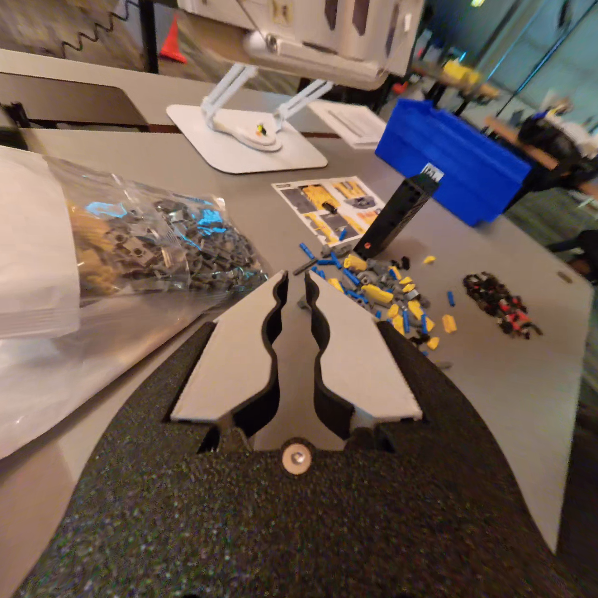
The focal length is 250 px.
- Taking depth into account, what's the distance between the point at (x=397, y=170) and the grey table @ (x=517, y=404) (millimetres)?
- About 487 mm
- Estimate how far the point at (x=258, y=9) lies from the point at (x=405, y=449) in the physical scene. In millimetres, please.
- About 325 mm
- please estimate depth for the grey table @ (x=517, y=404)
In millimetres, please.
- About 273 mm
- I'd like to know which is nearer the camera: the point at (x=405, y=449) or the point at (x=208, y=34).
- The point at (x=405, y=449)
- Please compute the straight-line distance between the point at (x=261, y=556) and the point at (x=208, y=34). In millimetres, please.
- About 313 mm
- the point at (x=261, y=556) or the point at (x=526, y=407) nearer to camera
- The point at (x=261, y=556)
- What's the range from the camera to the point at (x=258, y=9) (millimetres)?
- About 212 mm
